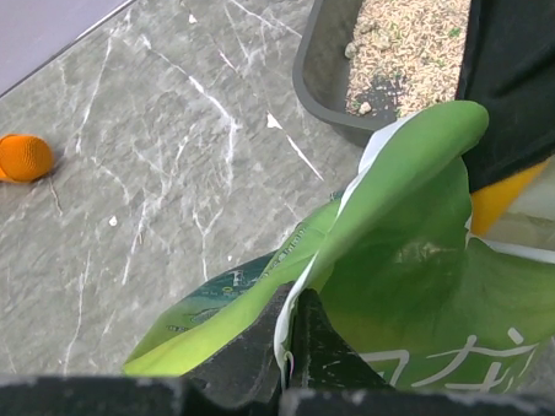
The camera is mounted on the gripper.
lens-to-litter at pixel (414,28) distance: 0.43 m
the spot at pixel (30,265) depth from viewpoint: 0.49 m
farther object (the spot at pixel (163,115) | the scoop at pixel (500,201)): the spot at pixel (163,115)
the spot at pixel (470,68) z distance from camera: 0.14 m
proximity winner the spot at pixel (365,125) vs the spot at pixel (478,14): the spot at pixel (478,14)
